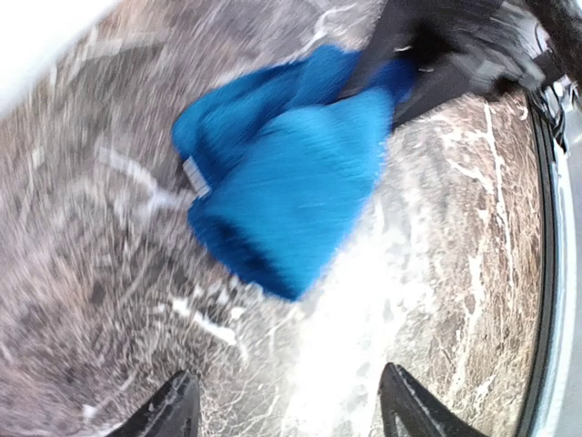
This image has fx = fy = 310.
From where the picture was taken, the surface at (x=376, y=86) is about 13.8 cm away.
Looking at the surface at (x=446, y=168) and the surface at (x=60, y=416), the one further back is the surface at (x=446, y=168).
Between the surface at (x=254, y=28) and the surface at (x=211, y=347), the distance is 22.5 cm.
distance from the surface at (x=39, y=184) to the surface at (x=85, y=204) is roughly 3.3 cm
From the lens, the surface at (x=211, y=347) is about 14.9 cm away.
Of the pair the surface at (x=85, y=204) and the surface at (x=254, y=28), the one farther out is the surface at (x=254, y=28).
